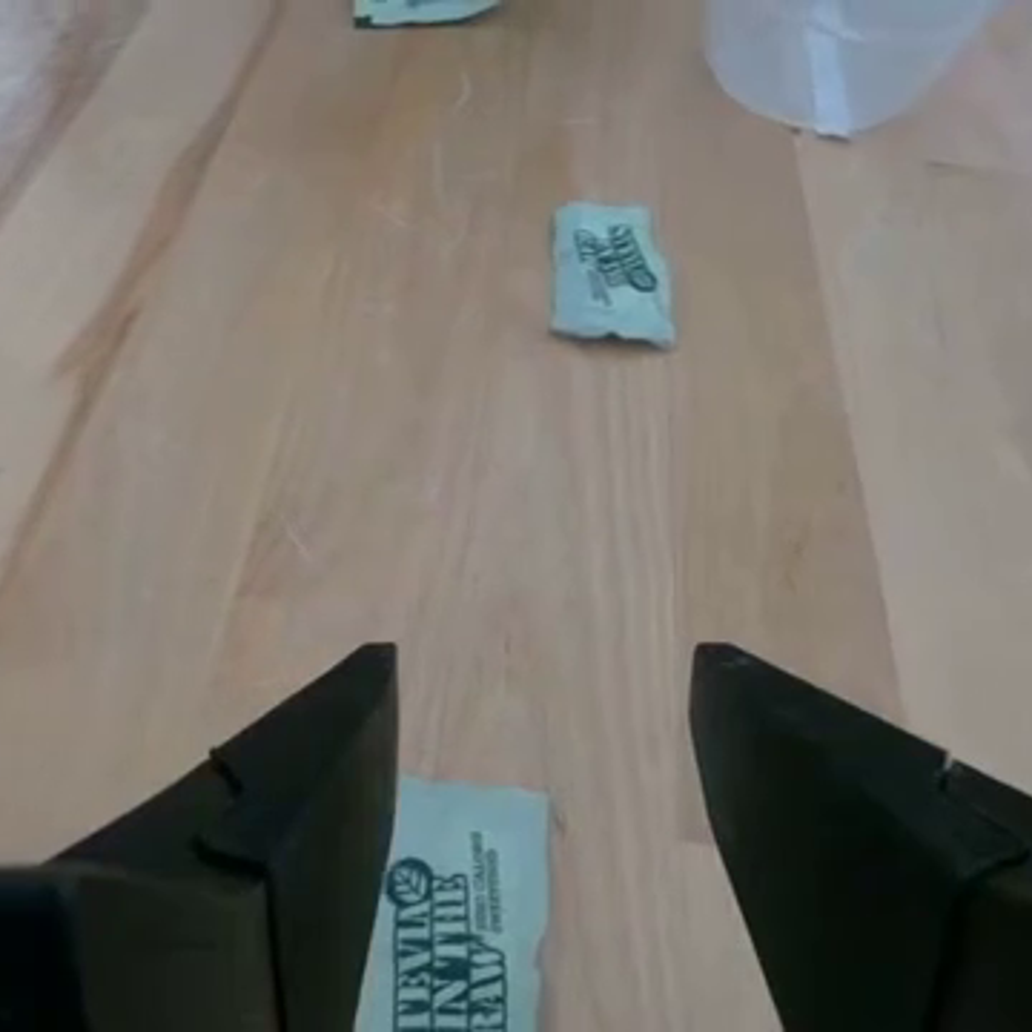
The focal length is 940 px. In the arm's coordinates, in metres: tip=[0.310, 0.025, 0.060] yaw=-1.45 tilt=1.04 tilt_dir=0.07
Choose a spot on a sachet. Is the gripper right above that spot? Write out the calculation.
Sachet: pixel (462, 933)
Spot straight below the gripper: (476, 889)
Offset right in the image ≈ -0.003 m
Offset up in the image ≈ -0.007 m
Image right, in the arm's axes = (cos(yaw), sin(yaw)) = (cos(-1.45), sin(-1.45)) = (0.121, -0.993)
Image up, in the arm's axes = (-sin(yaw), cos(yaw)) = (0.993, 0.121)
Move = offset right · image right + offset up · image up = -0.003 · (0.121, -0.993) + (-0.007) · (0.993, 0.121) = (-0.007, 0.002) m
New position = tip + move = (0.310, 0.025) + (-0.007, 0.002) = (0.303, 0.027) m
Distance to move = √((-0.007)² + 0.002²) = 0.007 m
Lined up (within 0.02 m)? 0.007 < 0.02, so yes
